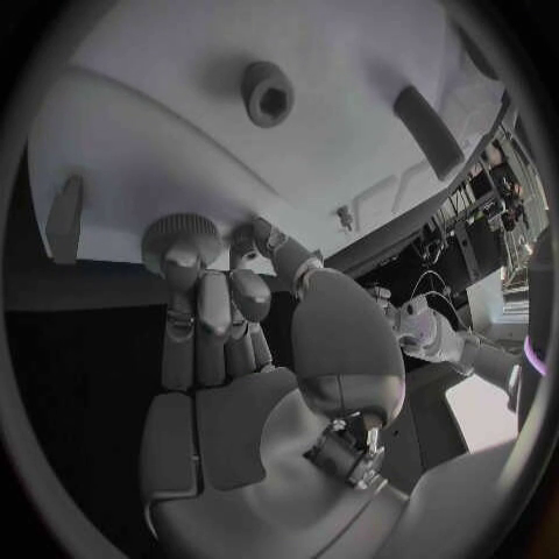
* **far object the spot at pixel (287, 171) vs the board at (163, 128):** The spot at pixel (287, 171).
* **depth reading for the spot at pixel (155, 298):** 0.186 meters.
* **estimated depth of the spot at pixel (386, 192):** 0.134 meters.
